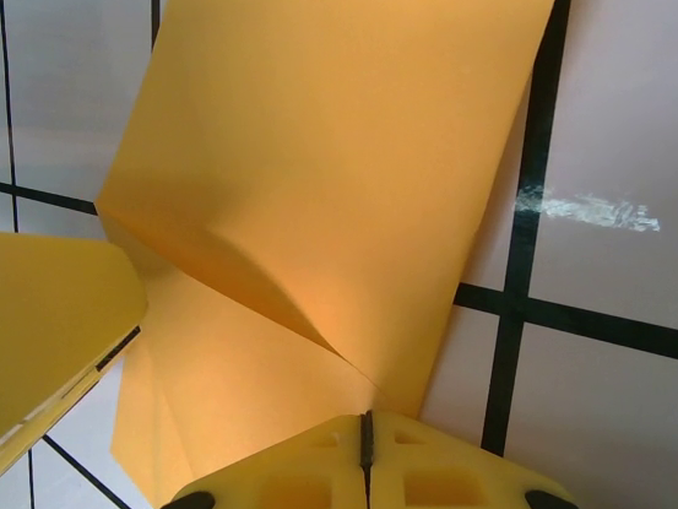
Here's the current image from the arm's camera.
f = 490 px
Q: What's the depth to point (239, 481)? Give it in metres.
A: 0.066
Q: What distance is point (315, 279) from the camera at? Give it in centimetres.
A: 9.8
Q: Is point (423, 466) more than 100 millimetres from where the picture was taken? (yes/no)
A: No.
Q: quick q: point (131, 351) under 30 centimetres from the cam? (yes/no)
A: Yes.
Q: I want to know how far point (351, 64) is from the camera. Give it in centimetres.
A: 8.7
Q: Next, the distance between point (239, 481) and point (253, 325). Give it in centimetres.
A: 4.8
